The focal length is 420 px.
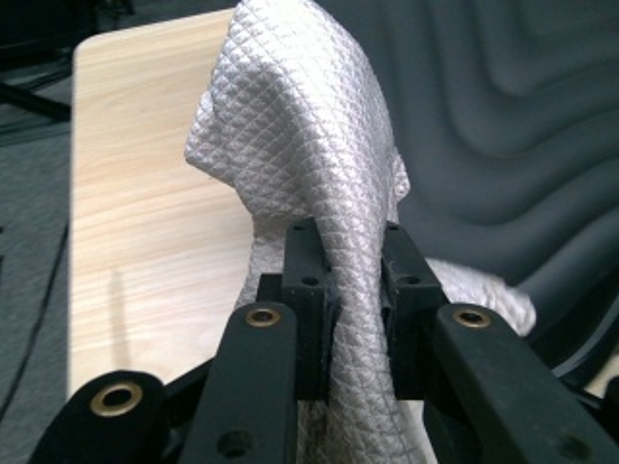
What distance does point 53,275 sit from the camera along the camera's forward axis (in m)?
0.974

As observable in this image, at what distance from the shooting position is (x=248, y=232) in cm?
29.7

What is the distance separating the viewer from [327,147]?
9.0 centimetres

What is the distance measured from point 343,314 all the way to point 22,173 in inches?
52.94

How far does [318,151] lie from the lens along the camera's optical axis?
0.297ft

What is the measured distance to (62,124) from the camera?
1231 mm

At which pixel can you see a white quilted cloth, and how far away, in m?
[322, 174], 0.090 m

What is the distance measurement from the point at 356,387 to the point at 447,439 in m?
0.018

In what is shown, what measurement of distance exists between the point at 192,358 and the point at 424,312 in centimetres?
20.4

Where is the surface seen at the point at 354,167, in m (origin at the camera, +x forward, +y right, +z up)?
(0.089, 0.010, 0.014)

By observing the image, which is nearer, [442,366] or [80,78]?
[442,366]

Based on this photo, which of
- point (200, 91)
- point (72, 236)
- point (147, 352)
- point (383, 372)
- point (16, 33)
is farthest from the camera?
point (16, 33)

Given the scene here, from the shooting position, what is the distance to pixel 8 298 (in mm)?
947

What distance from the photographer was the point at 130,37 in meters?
0.424

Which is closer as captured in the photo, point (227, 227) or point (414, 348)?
point (414, 348)

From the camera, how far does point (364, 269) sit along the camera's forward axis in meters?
0.086

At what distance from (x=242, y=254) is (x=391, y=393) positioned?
218 millimetres

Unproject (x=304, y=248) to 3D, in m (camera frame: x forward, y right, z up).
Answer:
(0.096, -0.001, -0.004)
